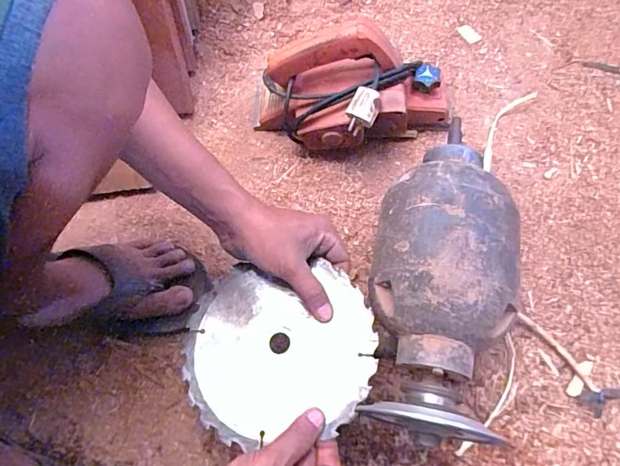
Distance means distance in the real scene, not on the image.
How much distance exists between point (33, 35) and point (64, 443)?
0.497 meters

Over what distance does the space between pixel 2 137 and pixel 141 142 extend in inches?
7.10

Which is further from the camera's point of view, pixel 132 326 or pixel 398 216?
pixel 132 326

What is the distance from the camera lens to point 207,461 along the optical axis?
0.532m

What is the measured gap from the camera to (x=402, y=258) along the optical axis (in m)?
0.420

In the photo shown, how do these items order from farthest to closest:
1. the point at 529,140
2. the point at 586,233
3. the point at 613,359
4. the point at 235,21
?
the point at 235,21
the point at 529,140
the point at 586,233
the point at 613,359

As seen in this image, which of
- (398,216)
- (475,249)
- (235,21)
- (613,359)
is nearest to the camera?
(475,249)

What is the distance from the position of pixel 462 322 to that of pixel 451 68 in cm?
49.9

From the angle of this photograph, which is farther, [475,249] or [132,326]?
[132,326]

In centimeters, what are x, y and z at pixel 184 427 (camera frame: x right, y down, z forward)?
(-13.5, 20.6, 55.3)

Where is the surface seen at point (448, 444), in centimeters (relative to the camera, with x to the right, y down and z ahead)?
(14.7, 21.8, 52.9)

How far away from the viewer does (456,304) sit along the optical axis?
0.395 m

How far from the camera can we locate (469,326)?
40.1cm

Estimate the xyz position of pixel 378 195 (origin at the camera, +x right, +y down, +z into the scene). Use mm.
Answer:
(95, -55, 649)

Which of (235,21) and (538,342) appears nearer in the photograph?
(538,342)

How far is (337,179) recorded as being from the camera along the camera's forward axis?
65.9 cm

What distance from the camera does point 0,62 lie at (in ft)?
0.707

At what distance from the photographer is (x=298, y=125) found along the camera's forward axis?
63.8 cm

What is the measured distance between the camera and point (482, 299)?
39.6 centimetres

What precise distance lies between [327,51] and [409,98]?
14.1 cm

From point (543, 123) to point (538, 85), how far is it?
0.077 metres

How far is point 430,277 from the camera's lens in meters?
0.401

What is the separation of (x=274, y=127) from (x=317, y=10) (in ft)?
0.932
